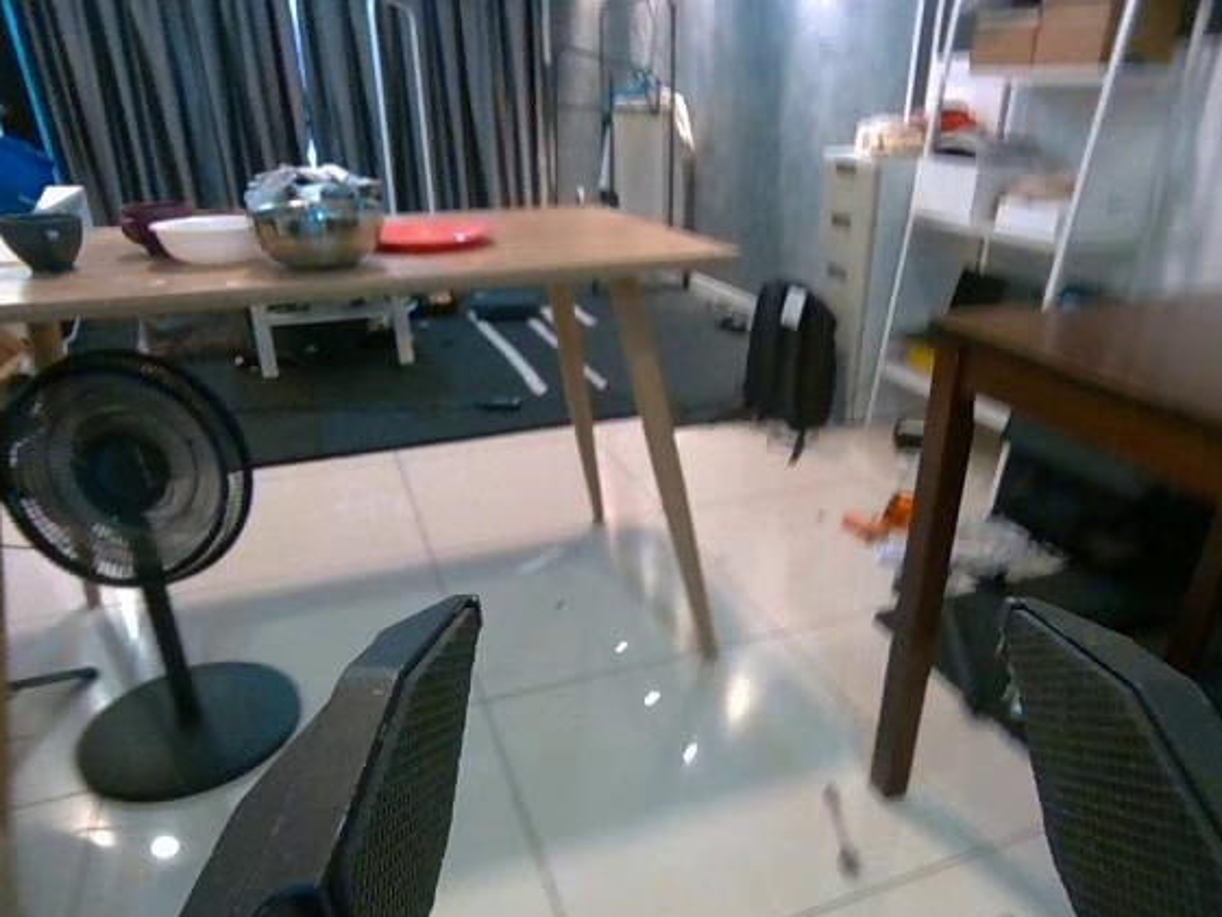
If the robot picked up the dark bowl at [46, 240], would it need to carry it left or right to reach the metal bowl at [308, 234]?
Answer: right
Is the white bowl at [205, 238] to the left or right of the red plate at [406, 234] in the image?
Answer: left
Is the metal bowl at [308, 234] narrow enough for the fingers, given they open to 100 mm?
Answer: yes
